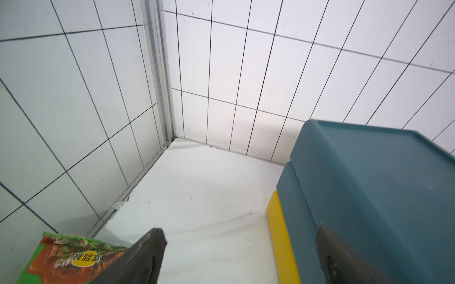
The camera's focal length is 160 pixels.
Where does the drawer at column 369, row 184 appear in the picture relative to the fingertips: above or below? Above.
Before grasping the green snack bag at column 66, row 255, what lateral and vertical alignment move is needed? Left 0.222 m and down 0.135 m.
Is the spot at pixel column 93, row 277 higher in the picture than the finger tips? No.
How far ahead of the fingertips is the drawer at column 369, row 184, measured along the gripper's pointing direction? 0.052 m.
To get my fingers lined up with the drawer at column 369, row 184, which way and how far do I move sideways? Right 0.126 m.
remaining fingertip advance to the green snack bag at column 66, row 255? 0.063 m.
